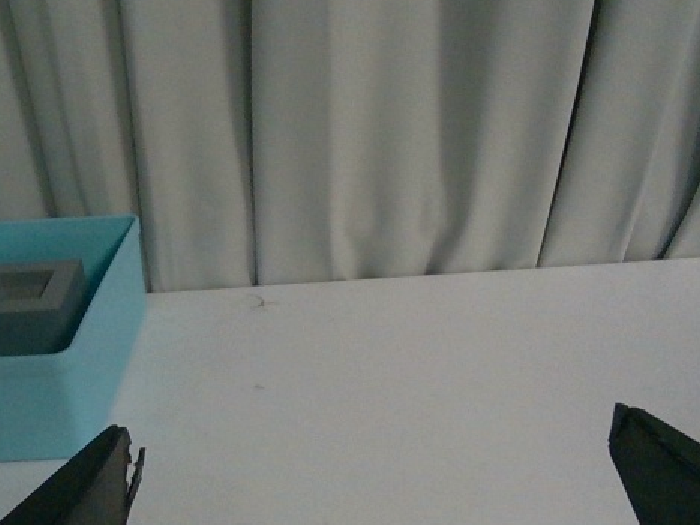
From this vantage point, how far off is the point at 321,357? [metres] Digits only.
0.553
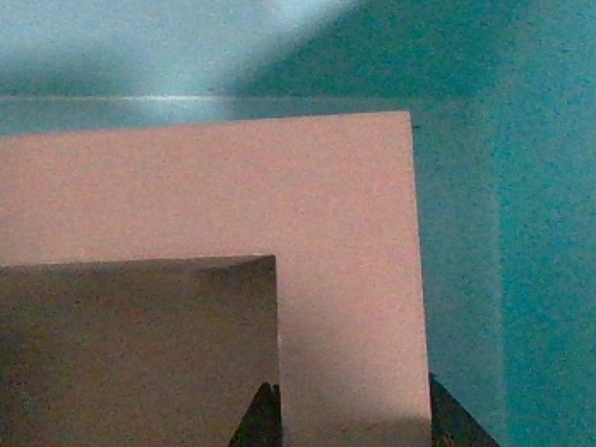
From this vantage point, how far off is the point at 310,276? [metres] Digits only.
0.091
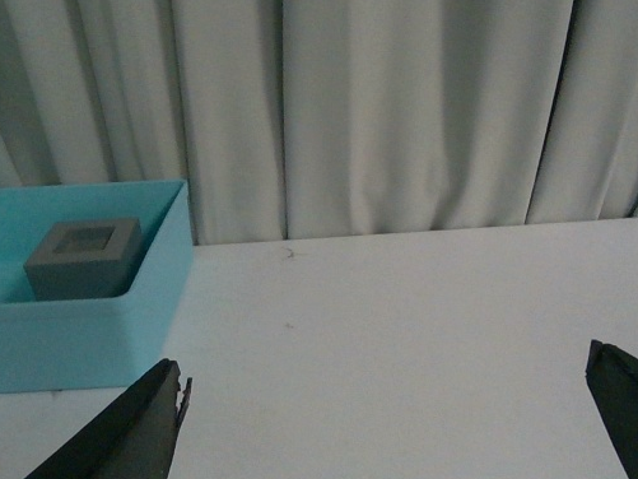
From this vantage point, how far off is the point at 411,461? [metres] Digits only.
0.380
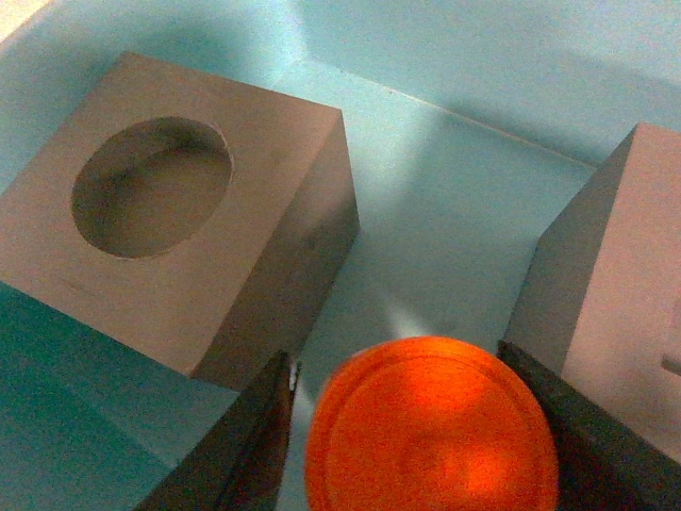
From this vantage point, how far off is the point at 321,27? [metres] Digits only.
0.227
